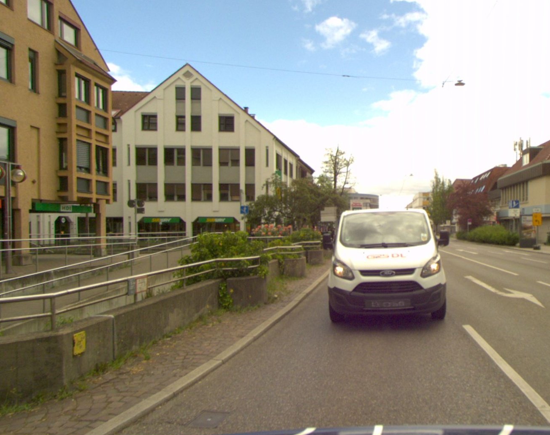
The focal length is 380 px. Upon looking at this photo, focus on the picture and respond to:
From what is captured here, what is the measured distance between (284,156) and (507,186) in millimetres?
27719

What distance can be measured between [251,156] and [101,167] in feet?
71.5

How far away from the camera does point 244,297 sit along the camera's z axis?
766 cm

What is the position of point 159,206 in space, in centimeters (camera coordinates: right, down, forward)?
(-1006, -91, 4036)

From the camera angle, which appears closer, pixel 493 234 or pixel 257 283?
pixel 257 283

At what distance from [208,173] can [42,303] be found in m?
27.5

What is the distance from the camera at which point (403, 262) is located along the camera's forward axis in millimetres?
5928

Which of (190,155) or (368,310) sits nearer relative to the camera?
(368,310)

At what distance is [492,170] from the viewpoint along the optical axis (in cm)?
6838

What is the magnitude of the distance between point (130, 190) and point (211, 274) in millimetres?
34892

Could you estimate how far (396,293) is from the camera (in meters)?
5.86

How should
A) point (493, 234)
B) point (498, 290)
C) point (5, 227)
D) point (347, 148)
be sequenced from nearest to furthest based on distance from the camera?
point (498, 290) < point (5, 227) < point (493, 234) < point (347, 148)

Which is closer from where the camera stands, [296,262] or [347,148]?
[296,262]

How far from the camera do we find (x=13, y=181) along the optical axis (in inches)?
681

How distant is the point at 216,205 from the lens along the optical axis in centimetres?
3928

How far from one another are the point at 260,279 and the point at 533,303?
5767 mm

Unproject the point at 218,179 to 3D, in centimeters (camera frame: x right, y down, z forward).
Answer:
(-478, -349, 3930)

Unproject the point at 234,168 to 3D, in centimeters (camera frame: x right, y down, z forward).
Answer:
(-333, -460, 3917)

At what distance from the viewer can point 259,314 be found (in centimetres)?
782

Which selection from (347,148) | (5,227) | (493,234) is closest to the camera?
(5,227)

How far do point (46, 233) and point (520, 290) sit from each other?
3841cm

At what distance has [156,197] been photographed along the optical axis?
40783 millimetres

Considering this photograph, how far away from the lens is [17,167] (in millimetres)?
20134
